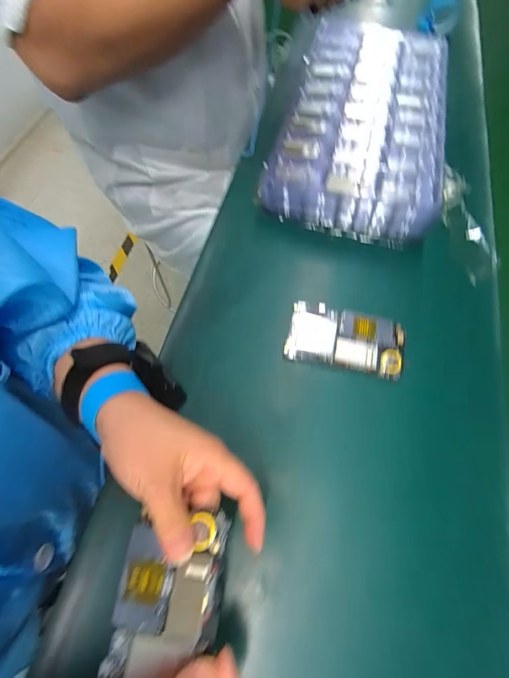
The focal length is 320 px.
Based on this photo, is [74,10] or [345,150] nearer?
[74,10]

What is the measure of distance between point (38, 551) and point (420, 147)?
58.7cm

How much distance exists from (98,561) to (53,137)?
5.839 feet

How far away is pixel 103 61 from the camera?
0.379 meters

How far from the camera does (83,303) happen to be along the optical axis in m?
0.280

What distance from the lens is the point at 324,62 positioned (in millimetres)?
503

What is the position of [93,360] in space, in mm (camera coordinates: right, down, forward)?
(-118, 17, 250)

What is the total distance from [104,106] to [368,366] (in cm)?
52.7

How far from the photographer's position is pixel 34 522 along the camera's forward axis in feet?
0.821

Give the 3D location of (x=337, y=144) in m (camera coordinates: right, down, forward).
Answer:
(0.107, -0.244, 0.406)

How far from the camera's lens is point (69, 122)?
531 mm

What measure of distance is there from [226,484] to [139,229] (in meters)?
0.622

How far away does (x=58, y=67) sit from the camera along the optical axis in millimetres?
370

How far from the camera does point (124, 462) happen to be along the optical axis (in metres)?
0.218

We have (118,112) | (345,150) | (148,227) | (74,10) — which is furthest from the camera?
(148,227)

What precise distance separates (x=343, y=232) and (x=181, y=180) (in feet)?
1.142

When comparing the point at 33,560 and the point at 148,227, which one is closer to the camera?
the point at 33,560

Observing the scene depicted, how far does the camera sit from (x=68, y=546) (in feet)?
1.013

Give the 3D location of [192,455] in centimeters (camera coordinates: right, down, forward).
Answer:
(-4.1, 8.0, 22.3)

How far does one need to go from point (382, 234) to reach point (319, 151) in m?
0.131

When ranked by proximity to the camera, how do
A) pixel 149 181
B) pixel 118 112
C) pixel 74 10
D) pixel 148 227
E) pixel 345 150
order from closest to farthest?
pixel 74 10 < pixel 345 150 < pixel 118 112 < pixel 149 181 < pixel 148 227

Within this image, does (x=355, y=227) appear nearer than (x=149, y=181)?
Yes

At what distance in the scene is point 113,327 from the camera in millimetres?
291
